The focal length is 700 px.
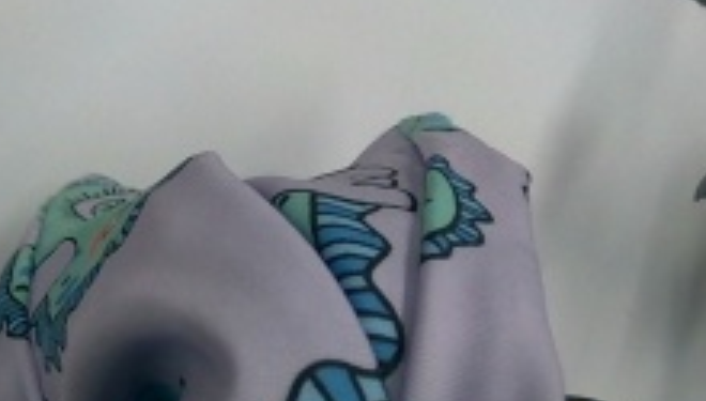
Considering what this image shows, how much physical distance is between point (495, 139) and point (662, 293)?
0.339ft

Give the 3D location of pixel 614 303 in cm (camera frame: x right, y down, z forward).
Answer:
(11.6, 4.6, 31.0)

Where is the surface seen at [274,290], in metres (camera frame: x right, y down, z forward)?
(-0.008, 0.010, 0.074)

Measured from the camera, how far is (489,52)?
1.140 feet

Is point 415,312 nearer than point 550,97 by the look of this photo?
Yes

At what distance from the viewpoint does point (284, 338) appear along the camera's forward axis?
70mm

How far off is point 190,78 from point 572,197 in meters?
0.179

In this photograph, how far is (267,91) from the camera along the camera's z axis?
0.993ft

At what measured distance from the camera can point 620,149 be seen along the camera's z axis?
34.9 centimetres

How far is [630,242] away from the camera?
12.88 inches

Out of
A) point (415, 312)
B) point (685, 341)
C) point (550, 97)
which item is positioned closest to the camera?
point (415, 312)

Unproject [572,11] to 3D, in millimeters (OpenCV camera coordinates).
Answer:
(114, -97, 377)

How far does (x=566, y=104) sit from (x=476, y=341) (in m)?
0.295

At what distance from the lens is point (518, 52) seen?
1.159ft

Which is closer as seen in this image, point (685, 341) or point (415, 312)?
point (415, 312)

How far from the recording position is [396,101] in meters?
0.320

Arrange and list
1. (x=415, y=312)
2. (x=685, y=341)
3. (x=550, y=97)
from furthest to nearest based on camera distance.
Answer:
1. (x=550, y=97)
2. (x=685, y=341)
3. (x=415, y=312)

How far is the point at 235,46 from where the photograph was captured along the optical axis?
30.8 centimetres

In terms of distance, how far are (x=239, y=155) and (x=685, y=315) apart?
0.212 metres

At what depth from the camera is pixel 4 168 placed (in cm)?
25.2

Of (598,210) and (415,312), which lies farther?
(598,210)

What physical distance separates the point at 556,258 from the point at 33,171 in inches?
8.61

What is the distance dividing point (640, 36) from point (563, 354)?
188 millimetres
